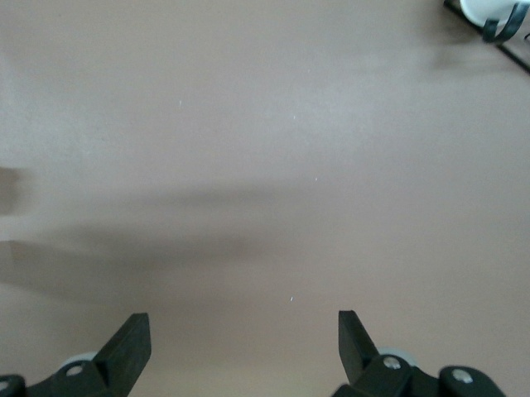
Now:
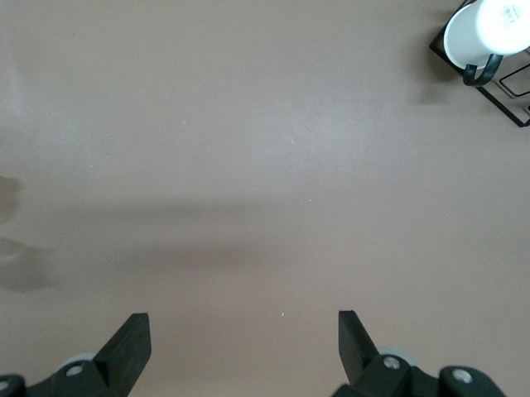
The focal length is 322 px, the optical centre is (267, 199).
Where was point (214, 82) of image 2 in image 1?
[210, 57]
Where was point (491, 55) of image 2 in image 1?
[515, 5]
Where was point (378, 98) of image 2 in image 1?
[386, 66]
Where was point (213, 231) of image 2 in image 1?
[216, 216]
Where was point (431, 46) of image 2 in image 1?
[445, 3]
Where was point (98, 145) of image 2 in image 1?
[93, 130]
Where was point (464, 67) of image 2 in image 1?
[483, 23]
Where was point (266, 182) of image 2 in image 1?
[269, 162]
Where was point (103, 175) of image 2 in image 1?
[101, 162]
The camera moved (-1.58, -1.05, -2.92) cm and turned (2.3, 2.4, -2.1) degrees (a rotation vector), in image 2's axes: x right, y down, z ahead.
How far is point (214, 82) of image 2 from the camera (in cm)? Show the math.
In image 1: (210, 57)
Lens distortion: small
Corrected for the turn = (210, 57) rotated by (-2.3, -2.4, 2.1) degrees = (202, 69)
Shift in y = 69 - 82 = -13 px
Pixels from centre = 69 - 199 = -130 px
Depth = (focal length * move down - pixels from centre * move ahead) / shift = (322 * (-1.05) - (-130) * (-2.92)) / (-13) = (-338.1 - 379.6) / (-13) = -717.7 / (-13) = 55.2 cm
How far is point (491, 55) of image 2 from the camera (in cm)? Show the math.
In image 1: (515, 5)
Lens distortion: small
Corrected for the turn = (515, 5) rotated by (-2.3, -2.4, 2.1) degrees = (495, 36)
Shift in y = 36 - 55 = -19 px
Pixels from centre = 36 - 199 = -163 px
Depth = (focal length * move down - pixels from centre * move ahead) / shift = (322 * (-1.05) - (-163) * (-2.92)) / (-19) = (-338.1 - 475.96) / (-19) = -814.06 / (-19) = 42.8 cm
